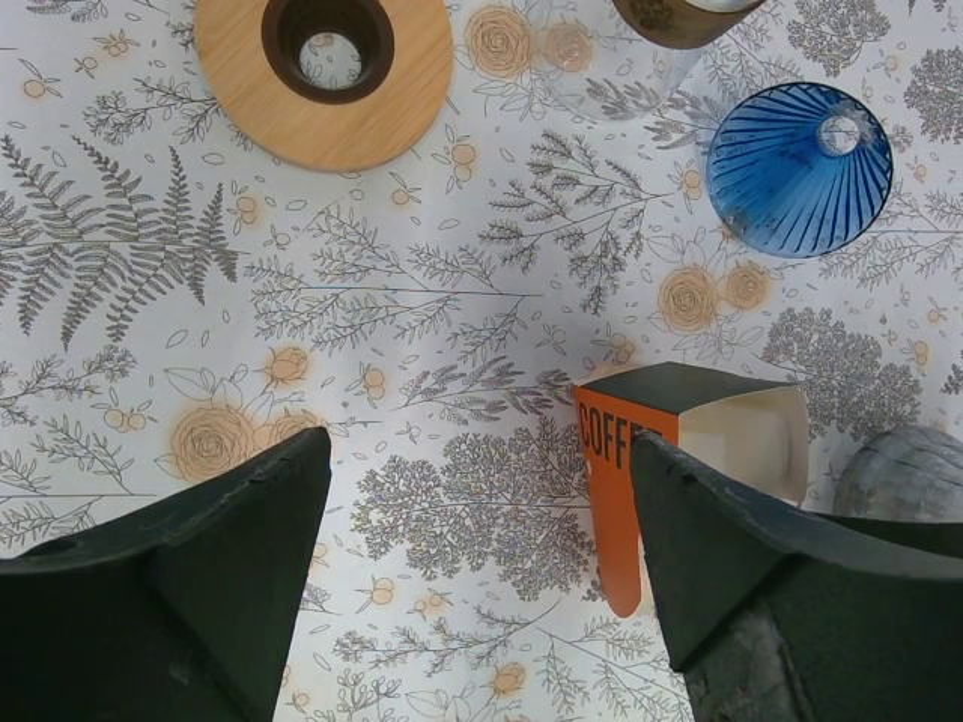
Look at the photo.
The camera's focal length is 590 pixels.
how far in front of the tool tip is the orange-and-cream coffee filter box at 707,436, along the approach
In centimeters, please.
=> Something like 4.5 cm.
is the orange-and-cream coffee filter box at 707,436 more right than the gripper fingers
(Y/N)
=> Y
